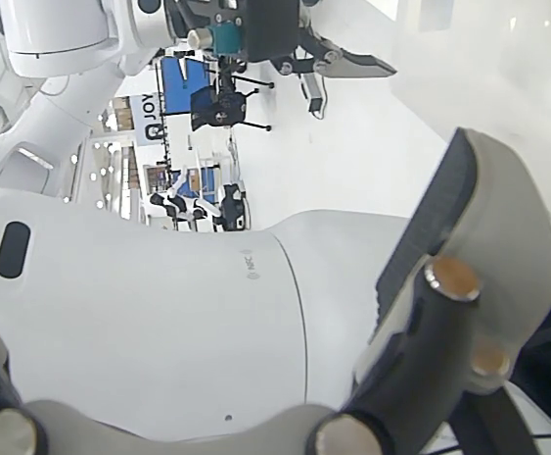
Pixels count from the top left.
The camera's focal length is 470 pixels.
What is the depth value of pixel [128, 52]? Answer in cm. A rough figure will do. 31
